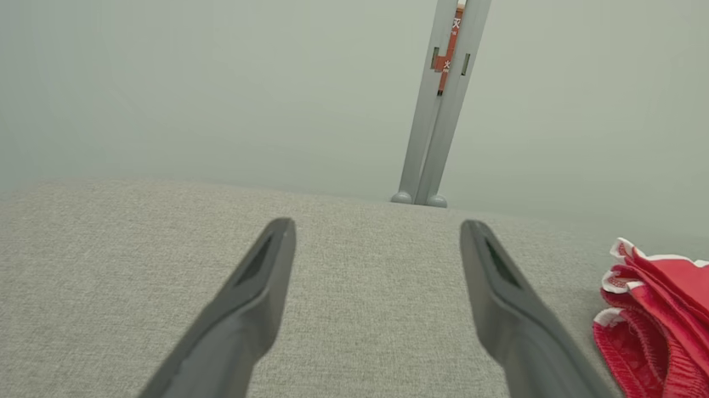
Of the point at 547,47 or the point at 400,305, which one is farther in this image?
the point at 547,47

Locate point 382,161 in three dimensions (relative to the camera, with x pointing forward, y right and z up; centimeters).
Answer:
(75.4, 5.1, 6.8)

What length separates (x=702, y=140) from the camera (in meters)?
0.756

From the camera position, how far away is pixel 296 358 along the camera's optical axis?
0.247 meters

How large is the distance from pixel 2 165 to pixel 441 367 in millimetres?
843

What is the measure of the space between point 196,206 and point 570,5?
0.632 meters

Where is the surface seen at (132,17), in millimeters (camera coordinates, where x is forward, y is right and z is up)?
(630, -334, 275)

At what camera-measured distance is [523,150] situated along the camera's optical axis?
2.479ft

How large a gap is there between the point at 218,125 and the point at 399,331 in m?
0.552

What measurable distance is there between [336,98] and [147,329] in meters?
0.518

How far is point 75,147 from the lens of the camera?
0.720m

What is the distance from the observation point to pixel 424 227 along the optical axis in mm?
414

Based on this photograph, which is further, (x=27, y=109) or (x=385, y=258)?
(x=27, y=109)

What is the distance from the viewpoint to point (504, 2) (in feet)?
2.100

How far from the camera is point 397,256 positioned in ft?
1.164

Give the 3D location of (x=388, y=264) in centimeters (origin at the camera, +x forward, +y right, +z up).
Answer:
(34.3, 2.9, -5.4)

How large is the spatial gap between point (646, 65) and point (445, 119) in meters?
0.353

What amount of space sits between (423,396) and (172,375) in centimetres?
20.3

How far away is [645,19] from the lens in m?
0.655

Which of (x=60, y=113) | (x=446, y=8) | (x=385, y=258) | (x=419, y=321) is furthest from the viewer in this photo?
(x=60, y=113)

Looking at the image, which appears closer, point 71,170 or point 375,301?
point 375,301

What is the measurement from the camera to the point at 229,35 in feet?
2.127

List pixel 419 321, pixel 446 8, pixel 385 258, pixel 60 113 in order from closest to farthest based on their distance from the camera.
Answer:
1. pixel 419 321
2. pixel 385 258
3. pixel 446 8
4. pixel 60 113
